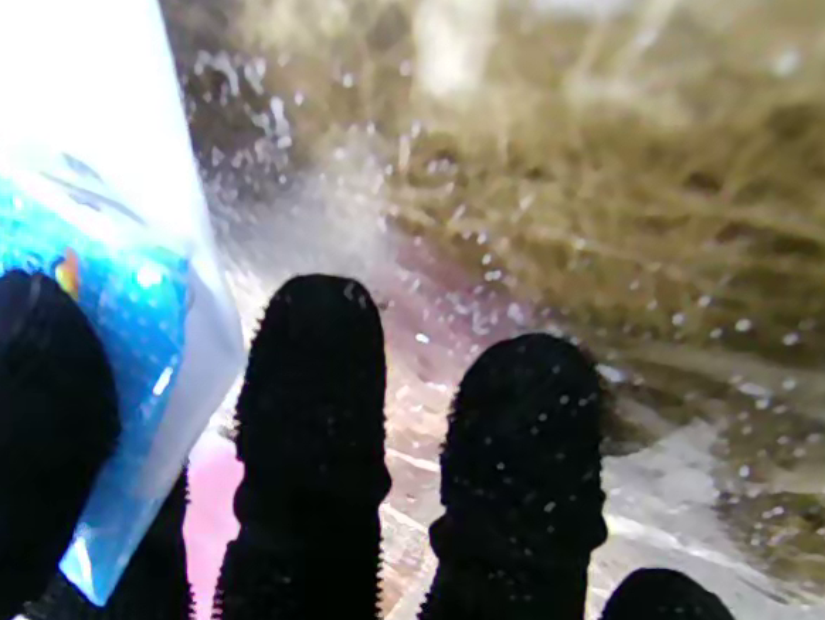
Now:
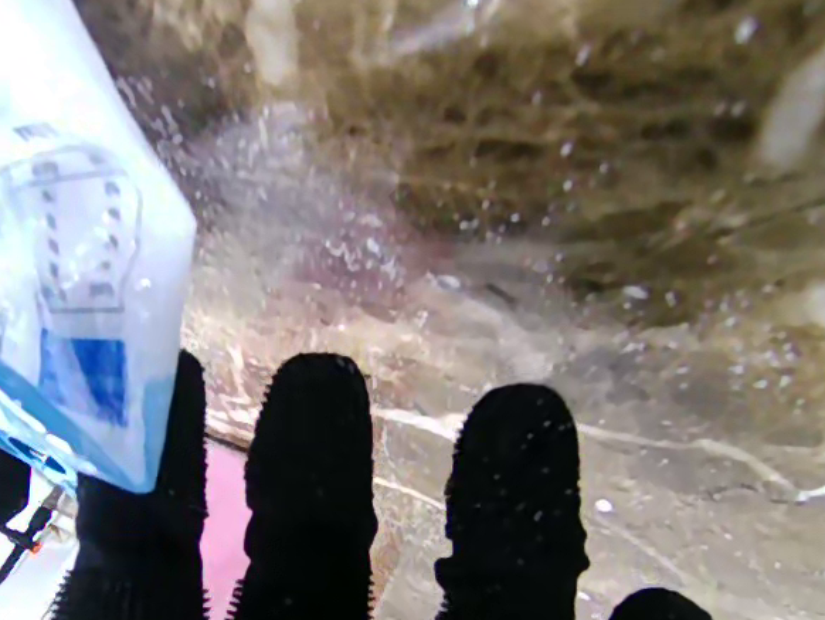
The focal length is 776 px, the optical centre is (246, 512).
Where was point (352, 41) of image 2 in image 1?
[576, 57]
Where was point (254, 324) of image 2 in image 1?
hidden
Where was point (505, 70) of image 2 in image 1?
[819, 136]
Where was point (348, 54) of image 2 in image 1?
[563, 74]
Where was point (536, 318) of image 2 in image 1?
[719, 441]
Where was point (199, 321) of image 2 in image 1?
hidden
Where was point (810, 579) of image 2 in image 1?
out of view
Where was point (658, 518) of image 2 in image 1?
out of view
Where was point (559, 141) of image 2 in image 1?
out of view
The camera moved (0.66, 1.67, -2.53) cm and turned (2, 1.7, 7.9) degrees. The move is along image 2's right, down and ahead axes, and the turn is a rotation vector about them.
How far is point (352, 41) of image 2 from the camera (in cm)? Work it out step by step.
In image 1: (576, 57)
Lens distortion: small
Without the rotation = (576, 57) rotated by (-2, -1.7, -7.9) degrees = (481, 59)
Parallax in x = 481 - 352 = 129 px
Pixels from centre = 481 - 246 = 235 px
Depth = (focal length * move right - pixels from centre * move ahead) / parallax = (776 * 0.66 - 235 * (-2.53)) / 129 = (512.16 - (-594.55)) / 129 = 1106.71 / 129 = 8.6 cm
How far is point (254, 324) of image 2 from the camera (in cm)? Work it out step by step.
In image 1: hidden, so can't triangulate
Depth by eye ≈ 16.9 cm
